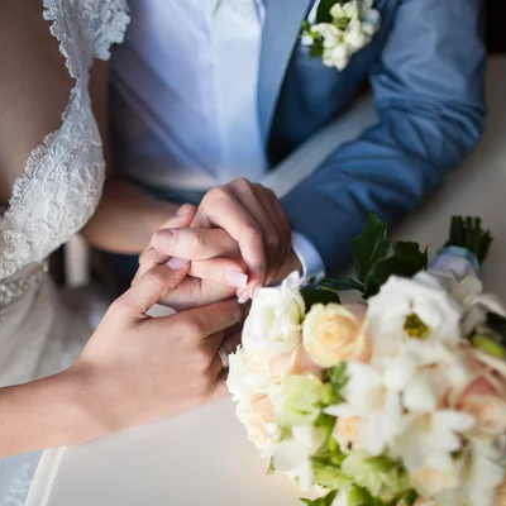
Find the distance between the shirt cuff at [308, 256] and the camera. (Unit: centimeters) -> 84.8
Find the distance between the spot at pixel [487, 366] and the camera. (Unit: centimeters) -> 54.3
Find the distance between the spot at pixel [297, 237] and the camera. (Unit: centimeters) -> 85.4
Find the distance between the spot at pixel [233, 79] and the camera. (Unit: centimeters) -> 96.6
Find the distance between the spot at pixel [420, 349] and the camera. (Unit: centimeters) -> 53.7
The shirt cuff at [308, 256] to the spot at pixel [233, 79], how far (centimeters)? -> 21.3
